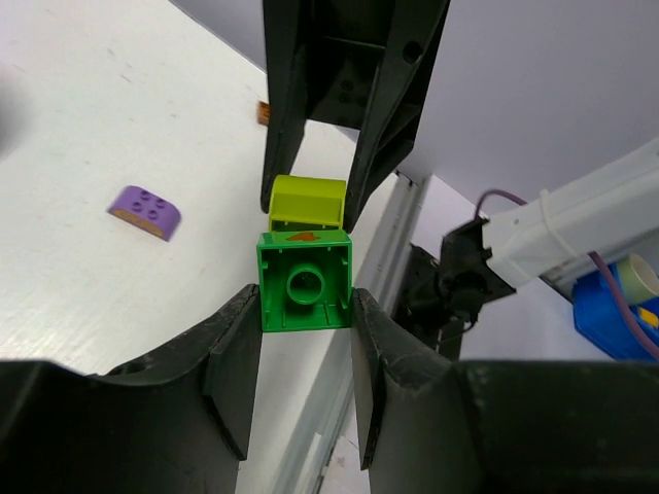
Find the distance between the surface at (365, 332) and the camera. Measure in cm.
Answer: I'd say 10.1 cm.
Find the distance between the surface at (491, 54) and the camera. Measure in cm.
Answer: I'd say 55.4 cm.
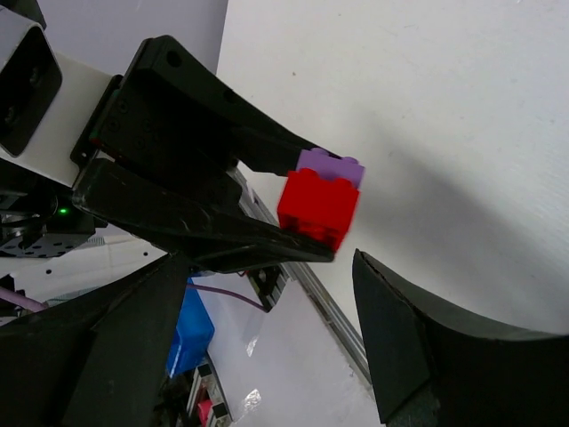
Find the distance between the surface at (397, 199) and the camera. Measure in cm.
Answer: I'd say 35.0 cm.
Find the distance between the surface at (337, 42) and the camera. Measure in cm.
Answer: I'd say 39.6 cm.
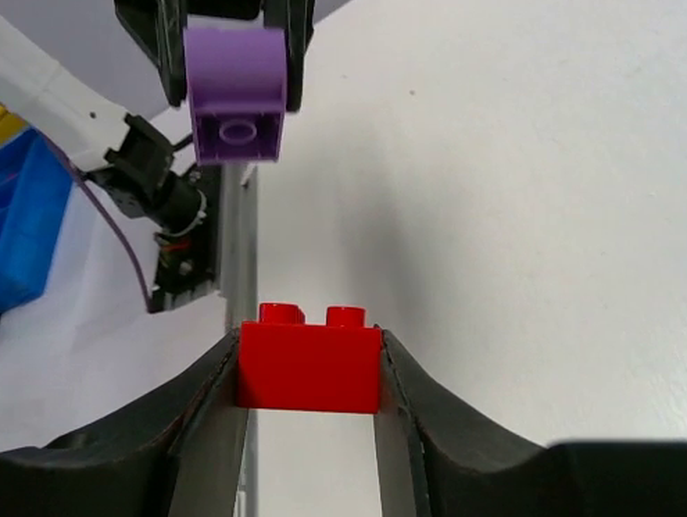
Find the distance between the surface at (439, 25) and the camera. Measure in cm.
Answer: I'd say 61.4 cm.
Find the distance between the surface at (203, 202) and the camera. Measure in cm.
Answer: I'd say 65.4 cm.
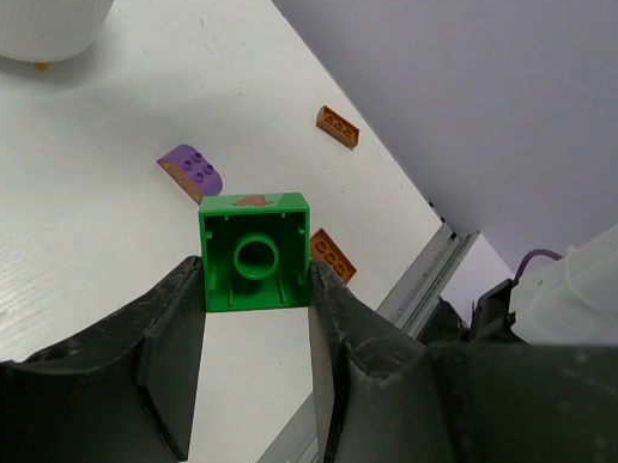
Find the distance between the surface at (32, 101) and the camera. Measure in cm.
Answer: I'd say 38.9 cm.
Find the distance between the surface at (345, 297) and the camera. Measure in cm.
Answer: I'd say 11.0 cm.
